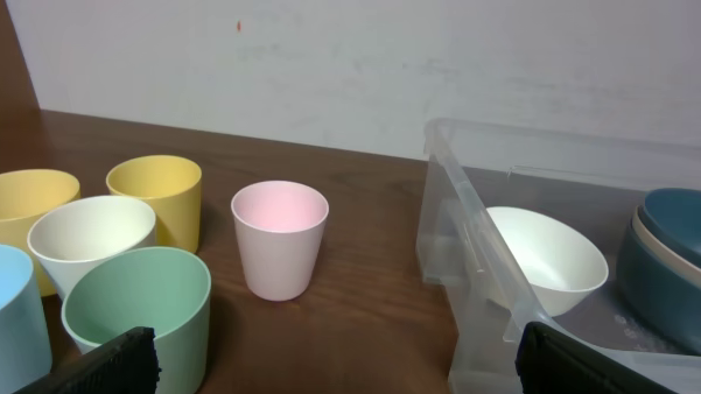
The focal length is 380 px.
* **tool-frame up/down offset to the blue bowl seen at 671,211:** 7.4 centimetres down
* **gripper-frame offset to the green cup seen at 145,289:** 12.4 centimetres left, then 8.7 centimetres down, then 13.3 centimetres forward
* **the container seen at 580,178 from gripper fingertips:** 38.3 centimetres
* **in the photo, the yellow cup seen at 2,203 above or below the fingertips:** above
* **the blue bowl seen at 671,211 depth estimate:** 33.0 centimetres
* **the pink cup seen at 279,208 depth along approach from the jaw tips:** 23.7 centimetres
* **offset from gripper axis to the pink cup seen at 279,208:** 4.6 centimetres left, then 7.6 centimetres down
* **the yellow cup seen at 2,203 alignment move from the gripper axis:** 26.4 centimetres left, then 5.6 centimetres down
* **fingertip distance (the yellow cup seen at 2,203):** 33.8 centimetres
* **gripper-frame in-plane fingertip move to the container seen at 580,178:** 25.1 centimetres right, then 6.5 centimetres down
